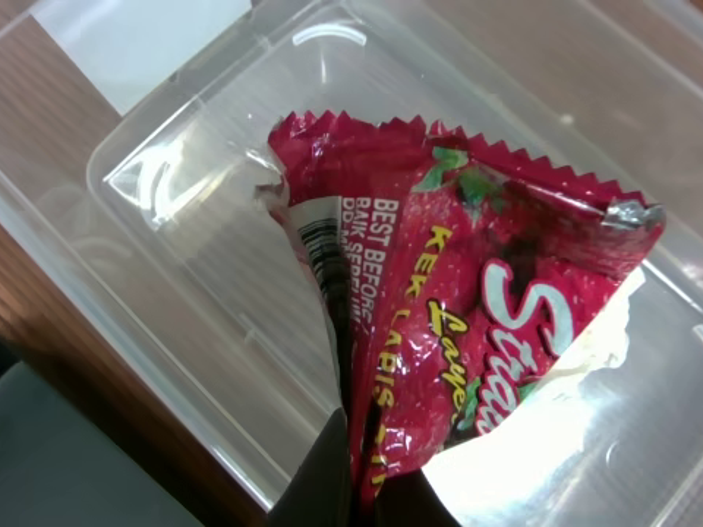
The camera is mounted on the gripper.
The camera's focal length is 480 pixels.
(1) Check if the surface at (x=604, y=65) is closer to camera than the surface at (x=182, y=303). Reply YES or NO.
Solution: YES
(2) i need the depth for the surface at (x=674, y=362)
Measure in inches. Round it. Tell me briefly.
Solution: About 9 in.
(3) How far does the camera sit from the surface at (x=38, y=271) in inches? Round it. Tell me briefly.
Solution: It's 9 in away.
